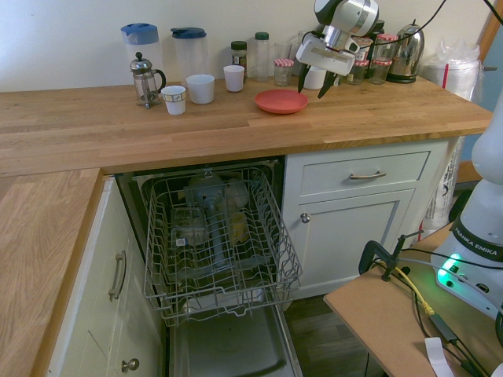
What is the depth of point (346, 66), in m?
1.034
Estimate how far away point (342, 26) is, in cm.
85.4
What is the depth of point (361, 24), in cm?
84.6
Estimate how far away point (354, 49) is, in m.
0.990
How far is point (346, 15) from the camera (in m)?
0.825
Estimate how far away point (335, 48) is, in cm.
97.6
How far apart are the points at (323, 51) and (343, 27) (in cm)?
13.4
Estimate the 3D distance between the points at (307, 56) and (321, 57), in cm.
4.9
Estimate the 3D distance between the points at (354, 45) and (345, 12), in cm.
18.1
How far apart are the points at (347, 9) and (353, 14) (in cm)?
2.1
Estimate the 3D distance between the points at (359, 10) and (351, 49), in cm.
16.9
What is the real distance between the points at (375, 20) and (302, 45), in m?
0.217
